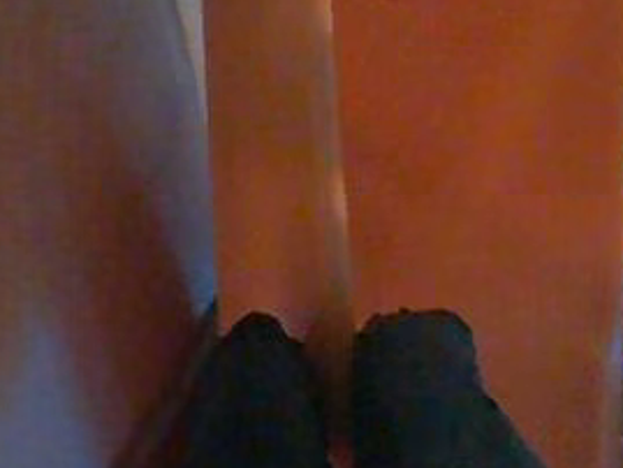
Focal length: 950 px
**Question:** What's the camera's distance to the surface at (211, 429), in mm?
**Answer:** Somewhere near 75 millimeters.

**Question:** Please tell me the depth of the surface at (573, 61) as seen from the camera. Report lengths in mm.
**Answer:** About 183 millimeters from the camera.

**Question:** Looking at this photo, what's the depth of the surface at (327, 137), in mm?
**Answer:** It's roughly 97 millimeters from the lens.

**Question:** Depth to the surface at (248, 154), please. Report lengths in mm.
**Answer:** Maybe 101 millimeters.

